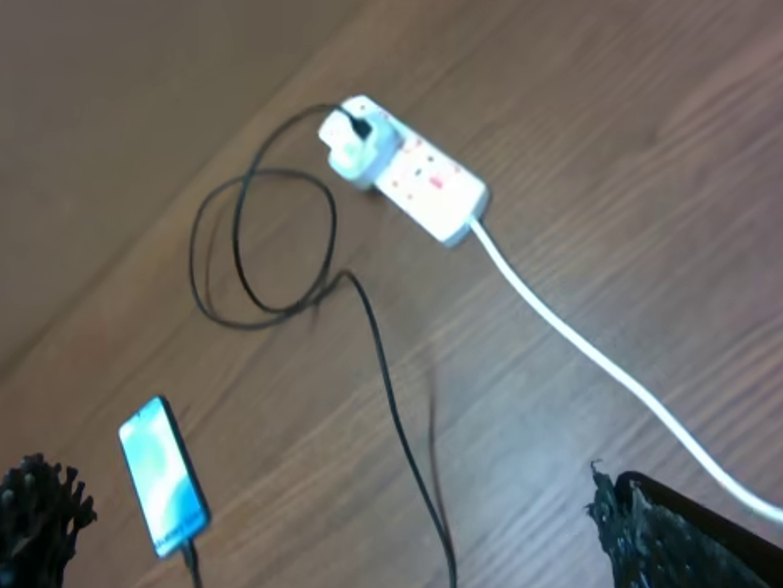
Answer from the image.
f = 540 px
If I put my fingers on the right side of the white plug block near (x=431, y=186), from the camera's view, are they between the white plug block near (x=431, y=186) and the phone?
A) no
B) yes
A

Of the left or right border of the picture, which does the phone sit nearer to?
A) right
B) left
B

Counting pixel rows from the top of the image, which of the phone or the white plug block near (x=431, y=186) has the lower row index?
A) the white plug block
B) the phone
A

